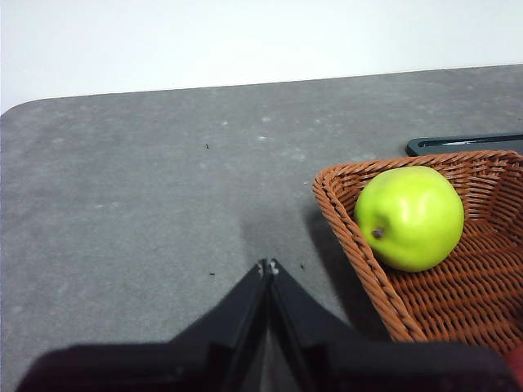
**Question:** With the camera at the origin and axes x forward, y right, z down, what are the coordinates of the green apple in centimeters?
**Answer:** (23.7, 9.1, 1.4)

